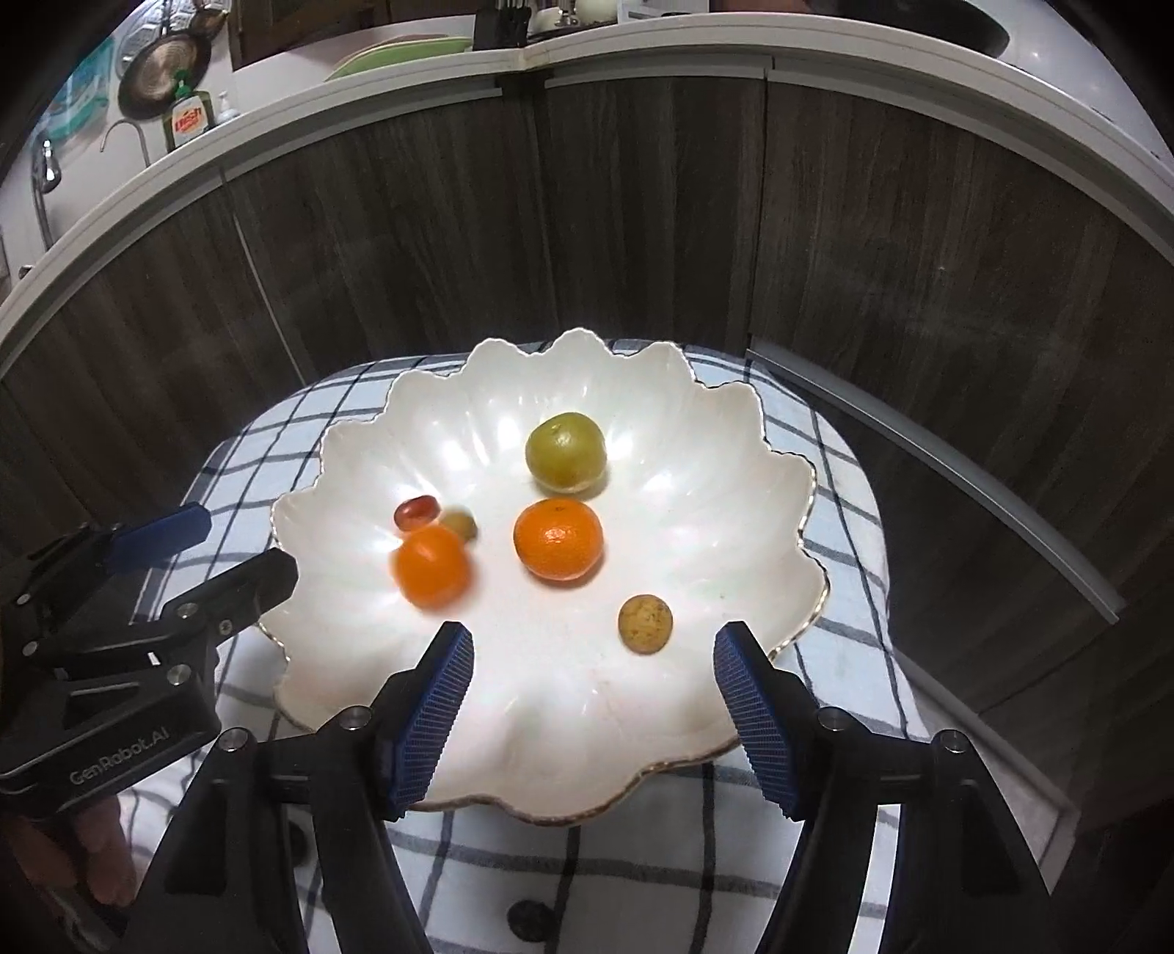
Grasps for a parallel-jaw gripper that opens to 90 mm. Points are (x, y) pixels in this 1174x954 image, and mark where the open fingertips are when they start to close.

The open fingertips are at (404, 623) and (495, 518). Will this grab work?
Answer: Yes

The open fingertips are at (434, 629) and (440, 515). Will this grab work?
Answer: Yes

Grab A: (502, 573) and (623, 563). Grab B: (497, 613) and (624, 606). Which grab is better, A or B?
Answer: A

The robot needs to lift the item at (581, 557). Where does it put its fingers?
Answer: [[503, 570], [620, 539]]

